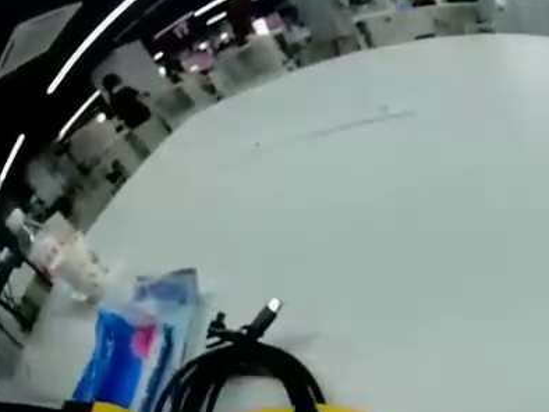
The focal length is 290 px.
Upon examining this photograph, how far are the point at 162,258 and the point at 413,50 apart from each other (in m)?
0.729

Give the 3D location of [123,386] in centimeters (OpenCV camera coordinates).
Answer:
(-12.4, 13.3, 17.8)

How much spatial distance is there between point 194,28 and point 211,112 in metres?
2.683

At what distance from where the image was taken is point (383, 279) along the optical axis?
0.176m

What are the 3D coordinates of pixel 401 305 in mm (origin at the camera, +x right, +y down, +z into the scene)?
(75, 57, 155)

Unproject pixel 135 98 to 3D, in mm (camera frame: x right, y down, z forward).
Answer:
(-1547, -1282, 2925)

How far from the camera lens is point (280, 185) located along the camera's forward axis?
12.88 inches

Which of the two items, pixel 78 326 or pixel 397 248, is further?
pixel 78 326

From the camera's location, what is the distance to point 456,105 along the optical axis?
1.039 feet

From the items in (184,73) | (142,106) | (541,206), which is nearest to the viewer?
(541,206)

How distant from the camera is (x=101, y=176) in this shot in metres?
4.099

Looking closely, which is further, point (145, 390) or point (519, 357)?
point (145, 390)

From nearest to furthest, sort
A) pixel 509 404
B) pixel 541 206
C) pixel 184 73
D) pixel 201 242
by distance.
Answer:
pixel 509 404 → pixel 541 206 → pixel 201 242 → pixel 184 73

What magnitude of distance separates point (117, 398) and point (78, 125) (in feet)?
17.142

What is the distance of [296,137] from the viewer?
0.422 m

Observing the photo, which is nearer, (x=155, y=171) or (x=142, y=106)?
(x=155, y=171)

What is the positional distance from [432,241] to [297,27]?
3209mm

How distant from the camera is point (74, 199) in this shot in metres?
4.101

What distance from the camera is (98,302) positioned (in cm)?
34.0

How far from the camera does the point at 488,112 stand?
0.907 ft

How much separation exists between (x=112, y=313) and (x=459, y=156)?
34.1 cm

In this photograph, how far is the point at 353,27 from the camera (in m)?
2.264

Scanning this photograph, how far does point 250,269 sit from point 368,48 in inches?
116.89
